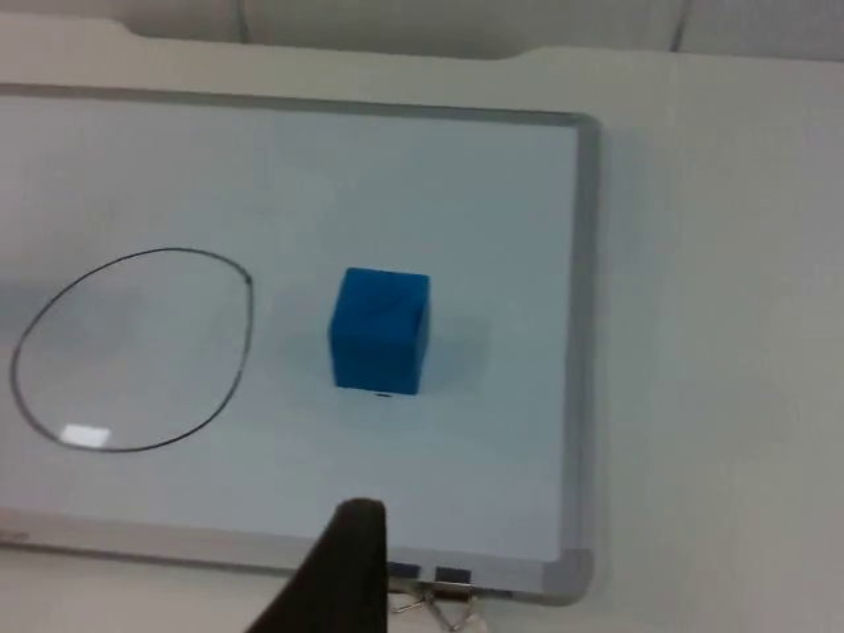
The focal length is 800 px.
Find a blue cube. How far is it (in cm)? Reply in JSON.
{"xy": [383, 310], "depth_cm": 42.9}
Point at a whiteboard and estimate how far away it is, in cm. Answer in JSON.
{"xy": [294, 191], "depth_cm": 57.6}
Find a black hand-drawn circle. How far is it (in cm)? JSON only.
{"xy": [232, 264], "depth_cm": 53.0}
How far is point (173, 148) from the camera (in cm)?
61.7
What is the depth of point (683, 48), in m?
0.694
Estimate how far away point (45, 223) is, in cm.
56.4
